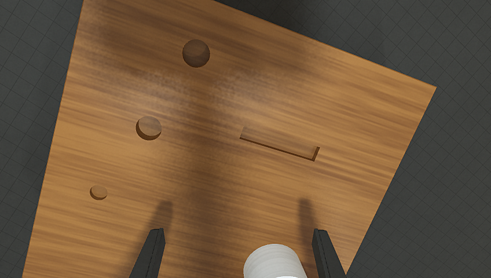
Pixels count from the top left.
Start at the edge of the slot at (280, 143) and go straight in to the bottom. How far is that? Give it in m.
0.004 m
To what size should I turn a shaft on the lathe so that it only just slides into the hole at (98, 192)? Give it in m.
0.009 m
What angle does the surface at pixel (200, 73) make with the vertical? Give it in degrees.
90°
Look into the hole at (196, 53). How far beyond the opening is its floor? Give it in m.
0.006 m
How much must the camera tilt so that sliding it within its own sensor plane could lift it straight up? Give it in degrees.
72°
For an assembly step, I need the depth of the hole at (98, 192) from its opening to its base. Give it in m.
0.003 m
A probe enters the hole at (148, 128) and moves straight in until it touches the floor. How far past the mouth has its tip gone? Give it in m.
0.009 m
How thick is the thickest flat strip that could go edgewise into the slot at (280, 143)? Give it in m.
0.009 m
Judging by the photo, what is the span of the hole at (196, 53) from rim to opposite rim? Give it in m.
0.013 m
